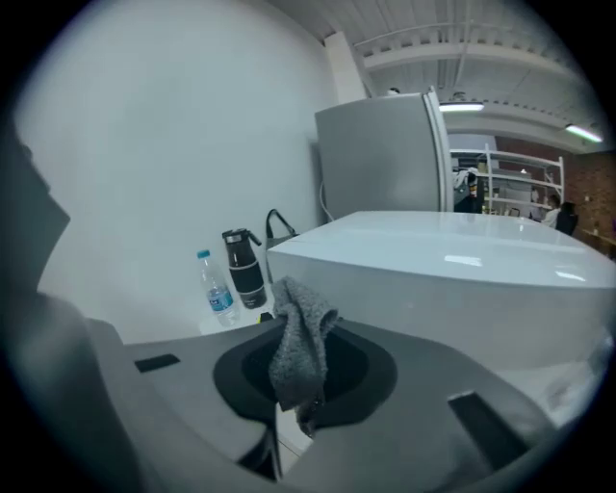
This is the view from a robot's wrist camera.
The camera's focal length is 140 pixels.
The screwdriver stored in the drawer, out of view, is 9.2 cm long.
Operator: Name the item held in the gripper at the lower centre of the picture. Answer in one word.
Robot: Cloth
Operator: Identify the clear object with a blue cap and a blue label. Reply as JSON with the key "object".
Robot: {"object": "water bottle"}
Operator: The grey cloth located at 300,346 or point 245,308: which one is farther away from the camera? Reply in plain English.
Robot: It's point 245,308.
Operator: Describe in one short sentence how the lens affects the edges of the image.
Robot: The wide-angle lens leaves dark, rounded corners around the image.
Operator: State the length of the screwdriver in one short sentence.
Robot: The screwdriver is 9.2 cm long.
